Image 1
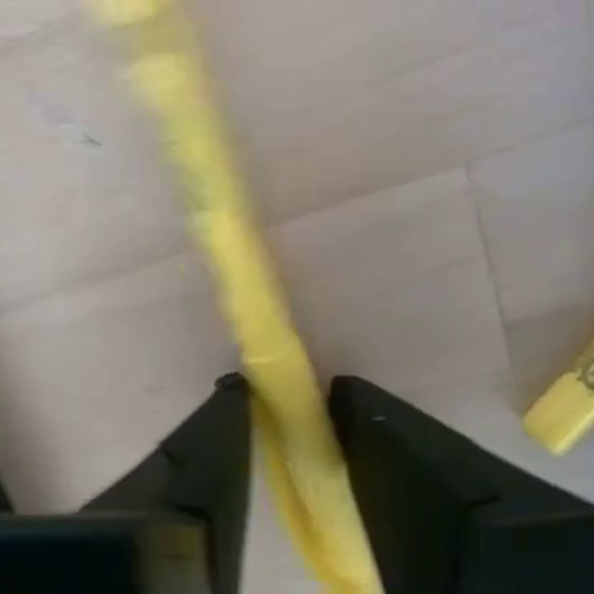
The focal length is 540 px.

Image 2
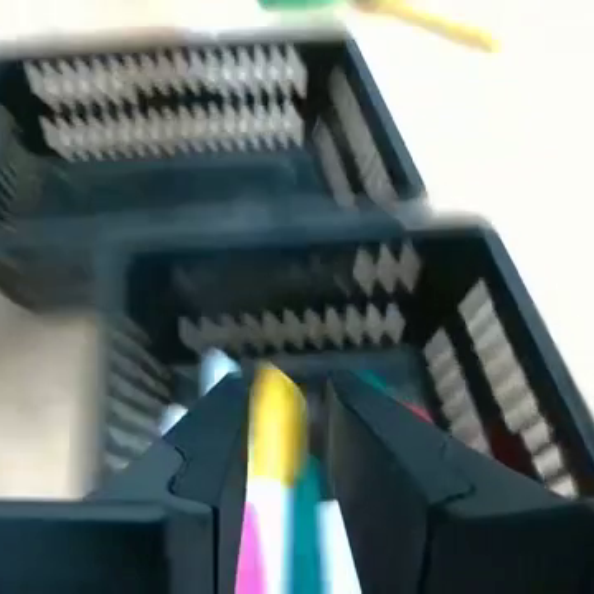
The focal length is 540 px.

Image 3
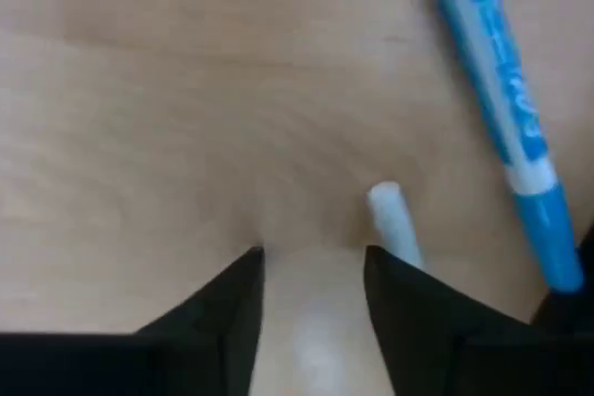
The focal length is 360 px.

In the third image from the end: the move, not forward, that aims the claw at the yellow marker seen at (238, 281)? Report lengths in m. Left 0.011 metres, up 0.028 metres.
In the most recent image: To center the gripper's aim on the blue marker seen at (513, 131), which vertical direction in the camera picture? Up.
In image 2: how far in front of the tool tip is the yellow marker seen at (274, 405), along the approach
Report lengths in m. 0.045 metres.
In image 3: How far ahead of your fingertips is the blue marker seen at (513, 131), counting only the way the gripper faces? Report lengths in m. 0.009 metres.
